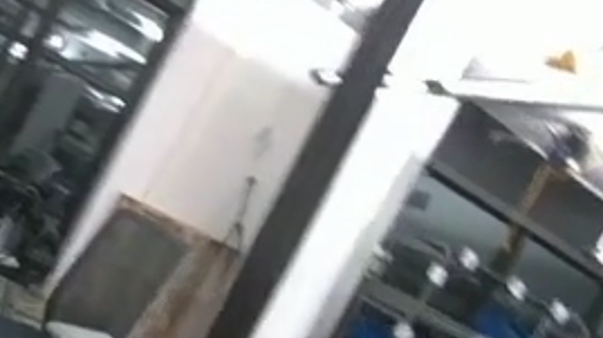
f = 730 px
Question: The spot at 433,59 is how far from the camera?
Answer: Seen from the camera, the spot at 433,59 lies at a depth of 381.0 cm.

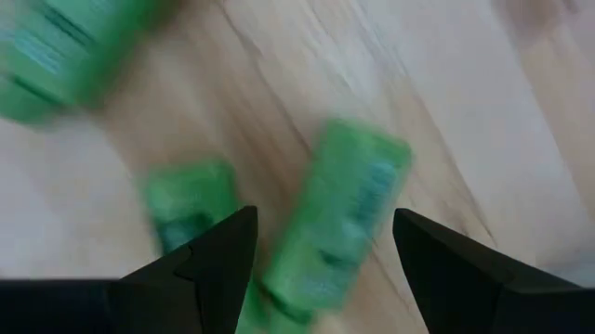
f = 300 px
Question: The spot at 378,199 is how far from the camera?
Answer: Seen from the camera, the spot at 378,199 lies at a depth of 12.2 cm.

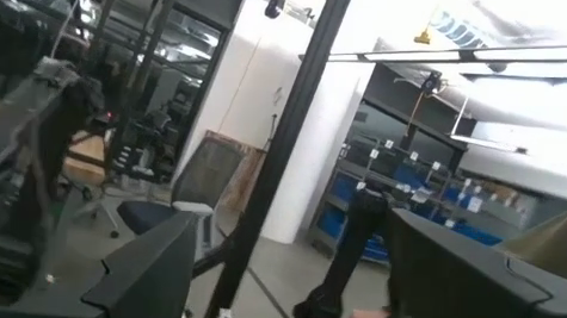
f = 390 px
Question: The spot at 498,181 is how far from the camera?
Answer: Seen from the camera, the spot at 498,181 lies at a depth of 526.0 cm.

